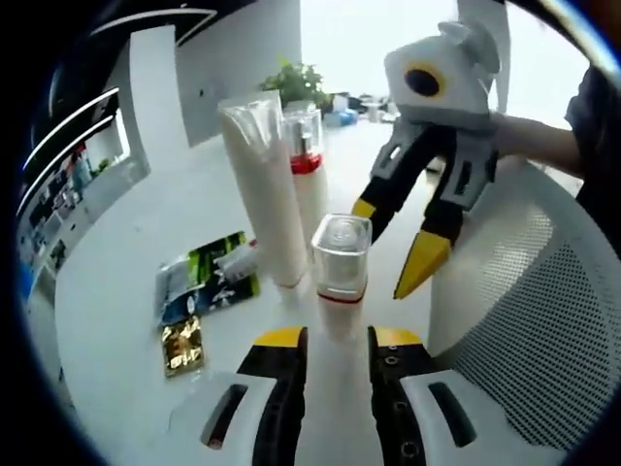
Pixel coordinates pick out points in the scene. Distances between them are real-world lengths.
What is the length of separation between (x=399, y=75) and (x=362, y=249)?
0.113 meters

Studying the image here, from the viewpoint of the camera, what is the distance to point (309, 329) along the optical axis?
181 millimetres

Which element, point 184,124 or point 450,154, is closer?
point 450,154

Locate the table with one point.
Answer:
(116, 262)

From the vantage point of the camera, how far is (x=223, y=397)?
0.046 meters

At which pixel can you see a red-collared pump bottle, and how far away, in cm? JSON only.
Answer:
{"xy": [306, 165], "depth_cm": 15.3}

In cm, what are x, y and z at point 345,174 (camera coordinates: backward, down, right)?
(-41.8, -13.6, 3.3)

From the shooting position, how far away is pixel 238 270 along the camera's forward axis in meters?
0.211

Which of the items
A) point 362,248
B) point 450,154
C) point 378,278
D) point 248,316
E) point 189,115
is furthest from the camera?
point 189,115

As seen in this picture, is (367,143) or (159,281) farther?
(367,143)

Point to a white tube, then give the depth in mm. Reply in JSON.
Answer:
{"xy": [262, 184], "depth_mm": 111}

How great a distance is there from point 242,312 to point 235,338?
31 millimetres

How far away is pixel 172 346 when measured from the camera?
6.09 inches

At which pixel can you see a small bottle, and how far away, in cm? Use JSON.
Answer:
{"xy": [340, 267], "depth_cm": 9.5}

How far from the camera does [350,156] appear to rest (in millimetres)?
498

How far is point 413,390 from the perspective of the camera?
5.0 cm

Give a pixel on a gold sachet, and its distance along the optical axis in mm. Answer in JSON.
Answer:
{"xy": [181, 345], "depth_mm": 157}

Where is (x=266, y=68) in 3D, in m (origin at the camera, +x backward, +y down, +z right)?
(-1.727, -2.018, -0.756)

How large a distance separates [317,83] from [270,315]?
1.033 m

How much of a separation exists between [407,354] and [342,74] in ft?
7.883

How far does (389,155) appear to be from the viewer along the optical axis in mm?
144

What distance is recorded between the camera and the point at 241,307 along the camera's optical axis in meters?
0.200
